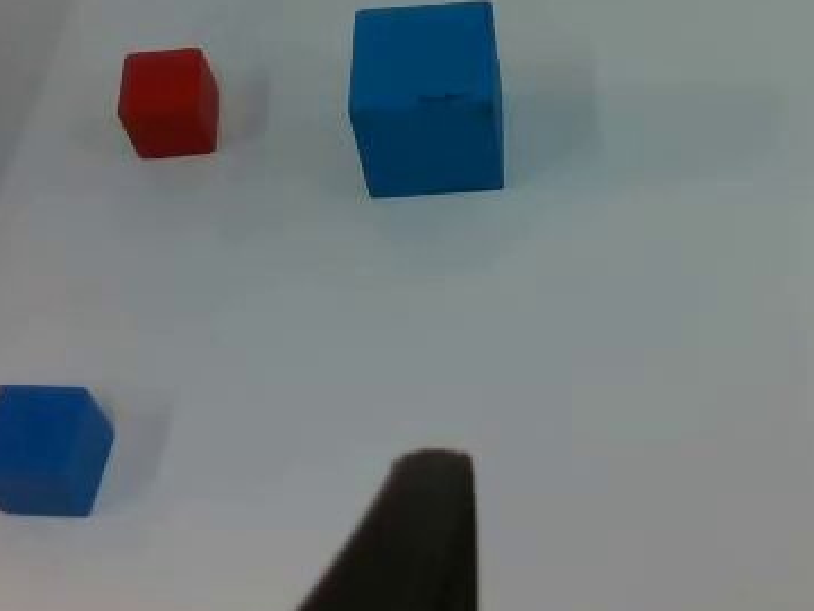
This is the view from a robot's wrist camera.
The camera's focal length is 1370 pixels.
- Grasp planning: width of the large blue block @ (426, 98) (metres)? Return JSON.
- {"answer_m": 0.051}
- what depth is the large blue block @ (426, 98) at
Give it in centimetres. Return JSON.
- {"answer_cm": 46.4}
